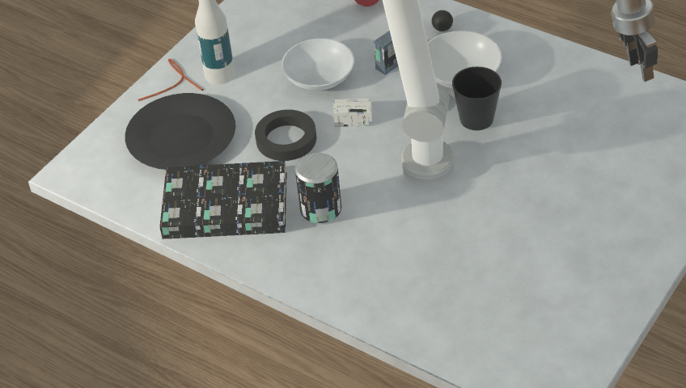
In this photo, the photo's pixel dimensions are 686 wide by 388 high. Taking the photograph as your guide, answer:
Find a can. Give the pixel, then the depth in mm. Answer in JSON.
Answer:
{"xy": [318, 187], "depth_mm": 2414}

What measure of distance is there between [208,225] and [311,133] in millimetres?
286

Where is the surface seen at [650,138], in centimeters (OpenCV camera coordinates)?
(56.1, -10.1, 257.7)

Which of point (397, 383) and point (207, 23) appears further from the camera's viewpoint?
point (397, 383)

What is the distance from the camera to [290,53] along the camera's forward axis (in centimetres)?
275.9

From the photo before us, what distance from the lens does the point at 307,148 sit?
2.599 metres

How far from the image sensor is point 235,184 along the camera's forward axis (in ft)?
8.275

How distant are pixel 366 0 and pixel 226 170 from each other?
535mm

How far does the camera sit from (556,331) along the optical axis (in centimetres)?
228.6

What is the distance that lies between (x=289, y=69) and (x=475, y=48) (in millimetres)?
365

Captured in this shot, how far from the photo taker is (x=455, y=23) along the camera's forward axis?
284.1 cm

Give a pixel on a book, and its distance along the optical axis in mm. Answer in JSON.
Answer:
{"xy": [224, 200], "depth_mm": 2497}

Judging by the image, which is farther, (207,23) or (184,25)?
(184,25)

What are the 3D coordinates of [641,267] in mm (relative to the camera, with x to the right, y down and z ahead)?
(500, 123, 2368)

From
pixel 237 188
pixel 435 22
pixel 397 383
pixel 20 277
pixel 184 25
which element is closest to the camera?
pixel 237 188

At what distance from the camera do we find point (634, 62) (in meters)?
2.322

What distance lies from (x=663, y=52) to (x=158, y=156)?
62.81 inches

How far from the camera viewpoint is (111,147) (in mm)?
2655

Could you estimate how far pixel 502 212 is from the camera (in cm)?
247.5
